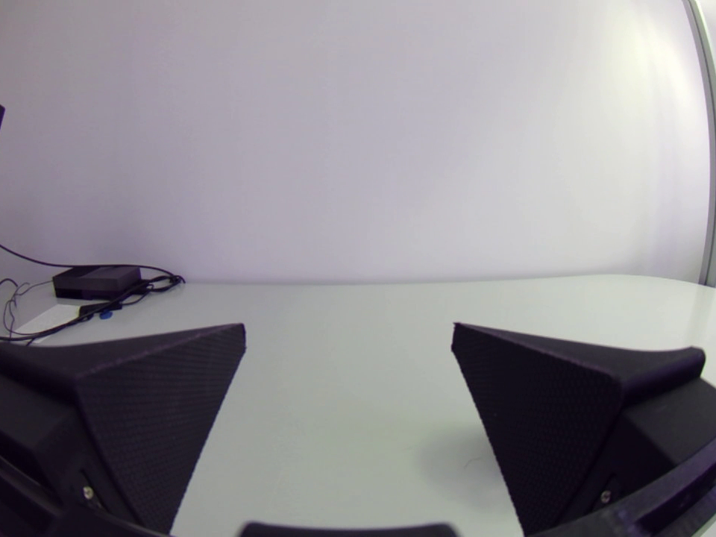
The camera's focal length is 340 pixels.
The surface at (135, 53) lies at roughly 24 inches from the camera.
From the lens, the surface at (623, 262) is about 32 inches away.
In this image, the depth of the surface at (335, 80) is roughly 26 inches.
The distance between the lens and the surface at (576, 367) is 2 inches.
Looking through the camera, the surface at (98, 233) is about 29 inches away.
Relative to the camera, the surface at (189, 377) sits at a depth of 3 inches.
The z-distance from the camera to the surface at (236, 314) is 25 inches.
